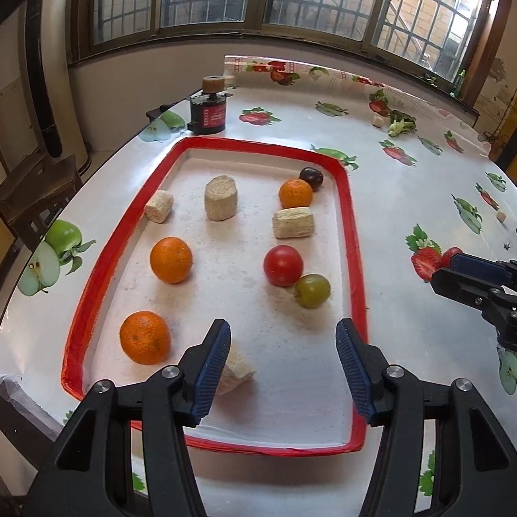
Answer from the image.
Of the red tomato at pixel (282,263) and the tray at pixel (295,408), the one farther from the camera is the red tomato.
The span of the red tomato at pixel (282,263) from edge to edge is 30 millimetres.
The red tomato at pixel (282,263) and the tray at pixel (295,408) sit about 107 millimetres from each other.
